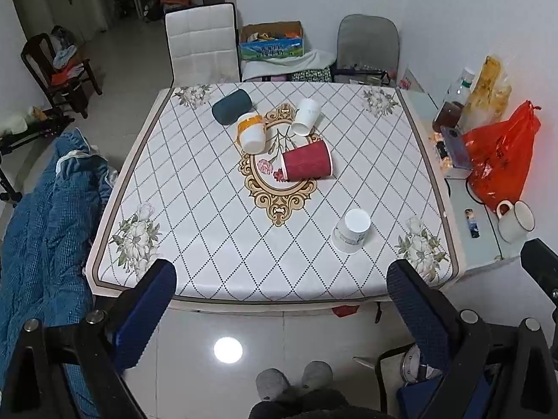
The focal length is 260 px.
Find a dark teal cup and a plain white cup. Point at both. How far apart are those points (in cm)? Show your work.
Dark teal cup: pixel (230, 105), depth ≈ 71.9 cm
Plain white cup: pixel (306, 116), depth ≈ 69.2 cm
Gap across the image ≈ 21.5 cm
Depth gap = 71.9 − 69.2 = 2.7 cm
Total distance = √(gap across the image² + depth gap²) = √(21.5² + 2.7²) = 21.7 cm
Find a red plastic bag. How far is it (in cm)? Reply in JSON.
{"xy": [500, 158], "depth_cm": 51.7}
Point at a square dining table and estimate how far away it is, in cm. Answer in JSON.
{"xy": [201, 193], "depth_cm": 61.4}
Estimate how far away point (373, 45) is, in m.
1.355
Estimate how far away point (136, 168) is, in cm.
65.7
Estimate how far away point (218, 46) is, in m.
1.326
